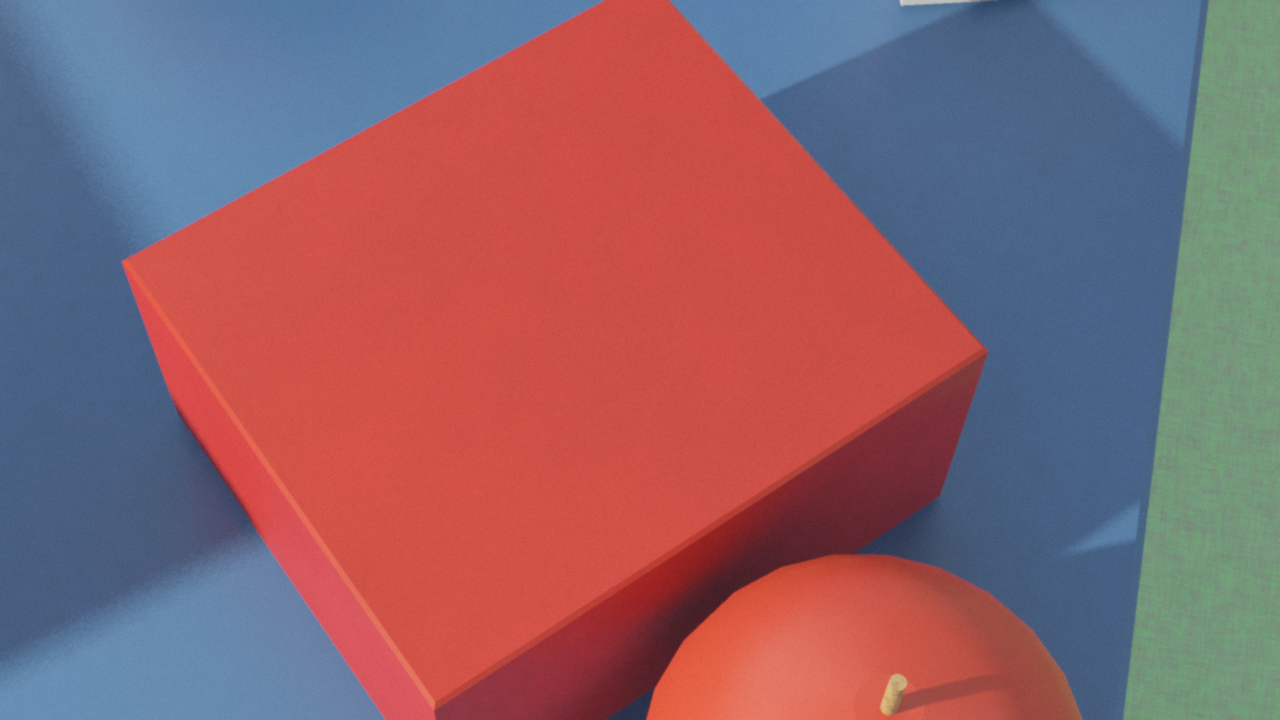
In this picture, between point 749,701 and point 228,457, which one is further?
point 228,457

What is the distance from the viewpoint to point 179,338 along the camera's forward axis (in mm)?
342

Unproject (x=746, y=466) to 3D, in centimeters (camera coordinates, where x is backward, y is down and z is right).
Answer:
(-33.2, 1.7, 1.7)

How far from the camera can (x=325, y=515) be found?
326 millimetres

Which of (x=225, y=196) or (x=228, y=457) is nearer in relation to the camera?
(x=228, y=457)

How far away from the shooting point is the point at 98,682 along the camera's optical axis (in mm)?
371

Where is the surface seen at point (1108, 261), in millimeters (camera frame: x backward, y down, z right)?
(-421, -20, 95)

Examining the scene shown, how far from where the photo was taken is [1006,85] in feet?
1.451

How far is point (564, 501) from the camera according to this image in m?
0.329

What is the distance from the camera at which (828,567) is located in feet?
1.068

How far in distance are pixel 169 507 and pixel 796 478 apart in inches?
4.99

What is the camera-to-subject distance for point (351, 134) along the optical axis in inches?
17.02

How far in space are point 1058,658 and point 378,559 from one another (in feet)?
0.432

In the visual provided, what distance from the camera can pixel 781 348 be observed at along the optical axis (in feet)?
1.127

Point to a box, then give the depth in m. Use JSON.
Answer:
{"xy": [555, 370], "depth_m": 0.340}

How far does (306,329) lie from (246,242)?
0.067ft

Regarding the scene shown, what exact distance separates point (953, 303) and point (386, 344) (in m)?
0.128
